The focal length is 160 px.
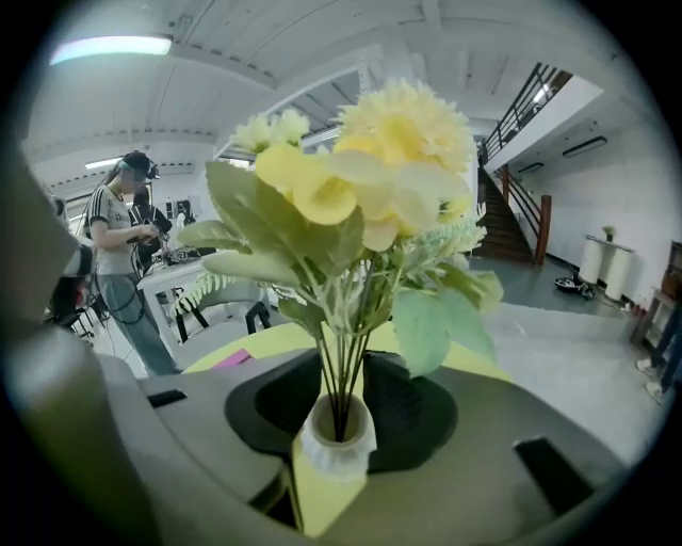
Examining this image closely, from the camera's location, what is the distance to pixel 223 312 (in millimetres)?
1661

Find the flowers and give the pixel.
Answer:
(362,172)

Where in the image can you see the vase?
(336,449)

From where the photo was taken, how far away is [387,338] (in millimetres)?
328

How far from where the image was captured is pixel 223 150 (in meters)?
1.332

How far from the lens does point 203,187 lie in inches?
143.10

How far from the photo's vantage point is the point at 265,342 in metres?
0.316

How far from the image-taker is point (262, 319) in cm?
68.9

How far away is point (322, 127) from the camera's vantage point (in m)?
1.286
